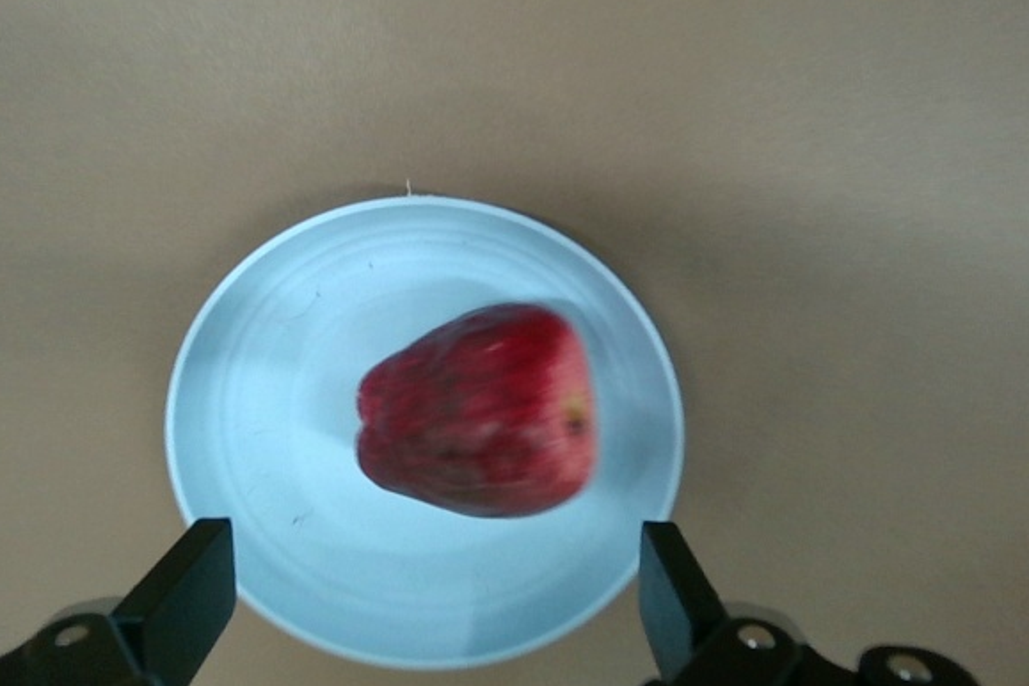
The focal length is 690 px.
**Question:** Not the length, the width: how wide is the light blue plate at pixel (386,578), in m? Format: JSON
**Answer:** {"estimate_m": 0.197}

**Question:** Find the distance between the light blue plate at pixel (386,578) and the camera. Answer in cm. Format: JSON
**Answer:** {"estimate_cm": 29.6}

